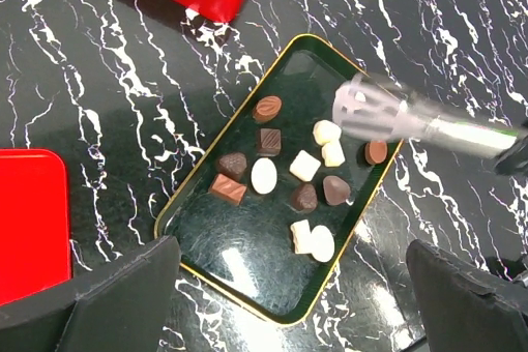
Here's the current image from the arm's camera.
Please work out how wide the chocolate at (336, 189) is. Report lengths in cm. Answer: 3.0 cm
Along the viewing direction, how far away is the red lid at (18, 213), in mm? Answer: 370 mm
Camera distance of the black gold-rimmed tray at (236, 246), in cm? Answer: 42.9 cm
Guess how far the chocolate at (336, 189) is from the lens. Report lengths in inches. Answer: 18.0 in
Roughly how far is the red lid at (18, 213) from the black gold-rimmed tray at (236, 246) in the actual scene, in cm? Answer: 20.6 cm
